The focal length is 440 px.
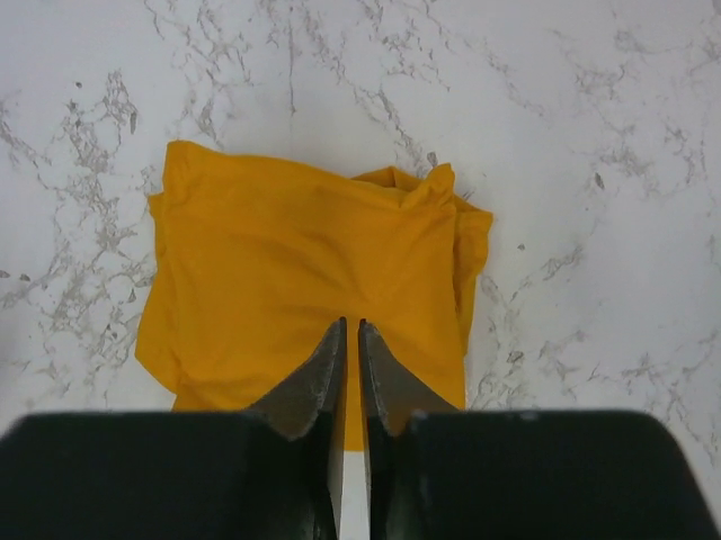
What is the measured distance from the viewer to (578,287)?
32.5cm

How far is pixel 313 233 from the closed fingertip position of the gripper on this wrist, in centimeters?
16.0

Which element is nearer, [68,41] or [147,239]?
[147,239]

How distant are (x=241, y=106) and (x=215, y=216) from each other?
4.80 inches

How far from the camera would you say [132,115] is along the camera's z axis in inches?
14.43

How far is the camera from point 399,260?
30.2cm

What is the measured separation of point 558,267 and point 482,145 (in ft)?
0.363

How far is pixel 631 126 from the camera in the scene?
34.2cm

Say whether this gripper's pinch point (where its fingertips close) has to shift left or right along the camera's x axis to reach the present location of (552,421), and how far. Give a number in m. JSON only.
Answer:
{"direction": "right", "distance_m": 0.017}

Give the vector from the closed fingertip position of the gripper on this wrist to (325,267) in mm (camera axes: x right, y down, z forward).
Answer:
(-21, -23, 155)

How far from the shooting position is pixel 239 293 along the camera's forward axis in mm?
298

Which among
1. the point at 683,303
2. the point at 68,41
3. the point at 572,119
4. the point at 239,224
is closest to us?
the point at 239,224

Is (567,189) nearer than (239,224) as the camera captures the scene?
No

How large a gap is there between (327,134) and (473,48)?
0.140 metres

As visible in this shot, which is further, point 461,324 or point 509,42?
point 509,42

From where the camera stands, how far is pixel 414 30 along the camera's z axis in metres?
0.365

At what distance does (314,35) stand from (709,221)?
13.54 inches

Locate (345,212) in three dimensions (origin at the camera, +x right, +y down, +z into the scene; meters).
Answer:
(-0.009, -0.039, 0.294)

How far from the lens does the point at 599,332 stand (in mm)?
319

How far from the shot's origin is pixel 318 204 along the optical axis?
0.284 meters

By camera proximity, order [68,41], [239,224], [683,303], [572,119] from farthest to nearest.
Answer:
[68,41], [572,119], [683,303], [239,224]

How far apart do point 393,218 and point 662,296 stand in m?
0.209

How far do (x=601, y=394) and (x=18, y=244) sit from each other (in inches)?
18.33

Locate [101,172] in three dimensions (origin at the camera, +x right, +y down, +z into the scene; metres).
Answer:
(-0.212, -0.081, 0.360)

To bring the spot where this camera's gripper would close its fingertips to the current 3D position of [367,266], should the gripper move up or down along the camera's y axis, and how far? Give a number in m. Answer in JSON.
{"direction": "up", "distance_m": 0.024}

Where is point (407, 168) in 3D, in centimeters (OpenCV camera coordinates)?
(3.8, -8.1, 34.7)

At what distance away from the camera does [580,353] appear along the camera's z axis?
31.8 centimetres
